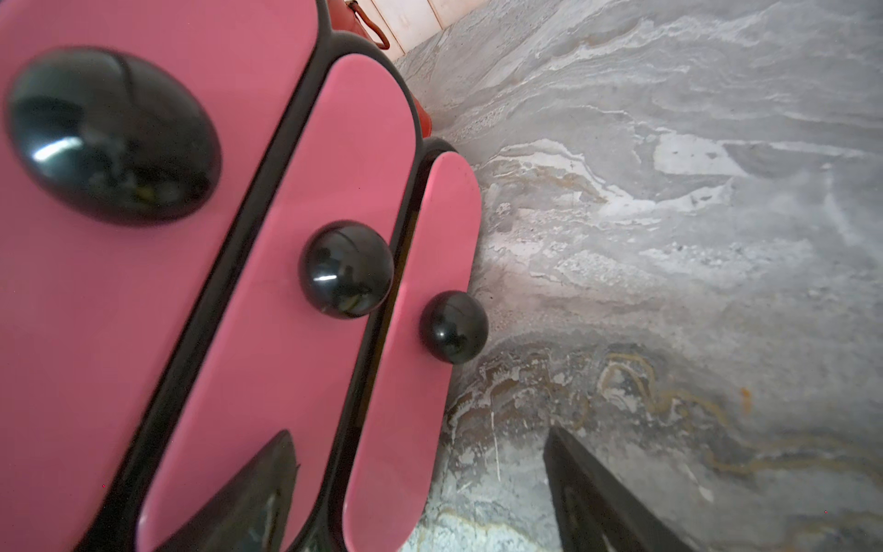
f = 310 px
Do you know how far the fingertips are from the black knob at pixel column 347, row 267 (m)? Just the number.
0.057
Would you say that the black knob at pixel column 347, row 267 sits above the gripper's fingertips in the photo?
yes
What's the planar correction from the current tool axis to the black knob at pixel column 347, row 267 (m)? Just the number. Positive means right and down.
[-0.024, -0.047]
